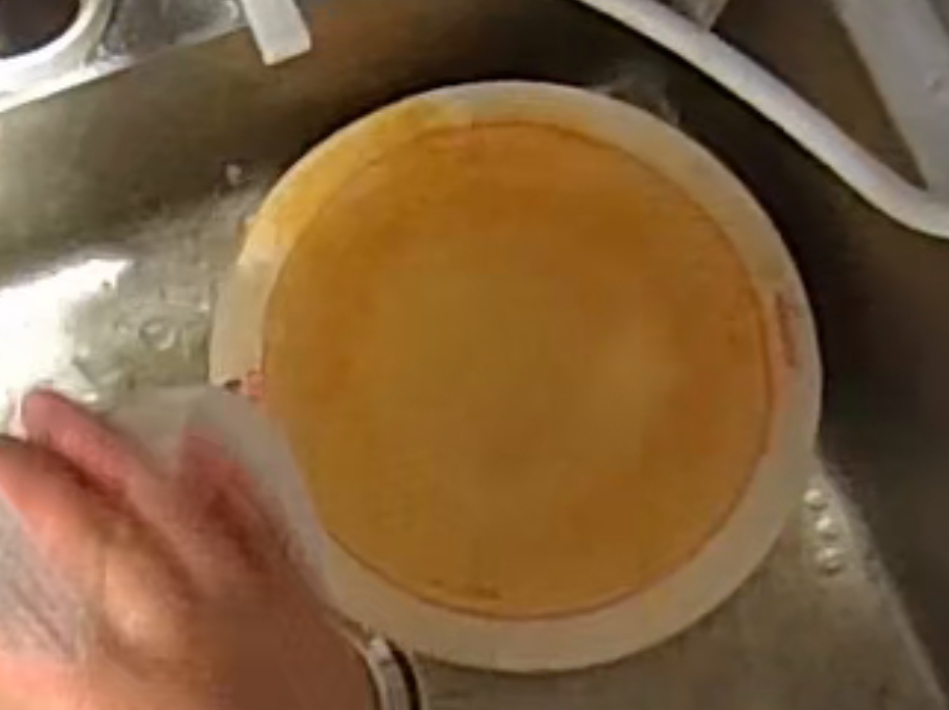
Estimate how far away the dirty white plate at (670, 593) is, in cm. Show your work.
Endpoints: (208, 375), (821, 375)
Actual span ≈ 22.5 cm
Span in pixels = 821 - 208 = 613 px
Focal length ≈ 1650 px
Distance from the camera = focal length · actual span / span in pixels = 1650 · 22.5 / 613 = 60.6 cm
